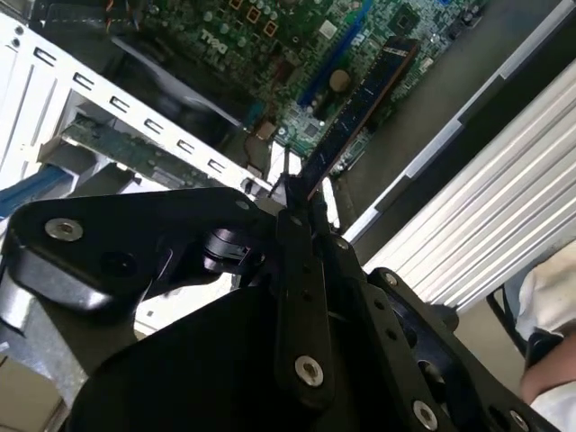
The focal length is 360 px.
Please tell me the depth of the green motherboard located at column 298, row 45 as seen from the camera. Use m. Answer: I'd say 0.336 m.
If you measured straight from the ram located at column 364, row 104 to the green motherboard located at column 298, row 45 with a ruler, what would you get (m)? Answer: That's roughly 0.227 m.
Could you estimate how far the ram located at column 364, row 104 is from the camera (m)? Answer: Looks like 0.142 m.
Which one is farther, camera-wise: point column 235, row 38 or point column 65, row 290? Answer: I'd go with point column 235, row 38.
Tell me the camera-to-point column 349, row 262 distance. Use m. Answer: About 0.116 m.
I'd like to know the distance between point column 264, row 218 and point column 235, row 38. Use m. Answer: Straight line: 0.277 m.
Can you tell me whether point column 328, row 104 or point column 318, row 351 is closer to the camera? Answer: Point column 318, row 351 sits closer.
